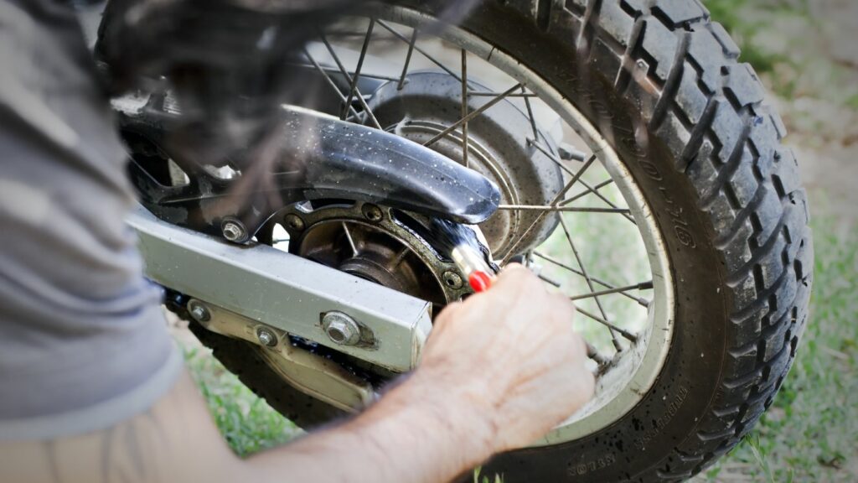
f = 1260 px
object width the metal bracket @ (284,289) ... 2.5 inches.
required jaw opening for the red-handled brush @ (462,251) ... 1.0 inches.
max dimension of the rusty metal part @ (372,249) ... 6.9 inches.
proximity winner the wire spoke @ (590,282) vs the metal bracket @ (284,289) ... The metal bracket.
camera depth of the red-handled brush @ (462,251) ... 40.1 inches.
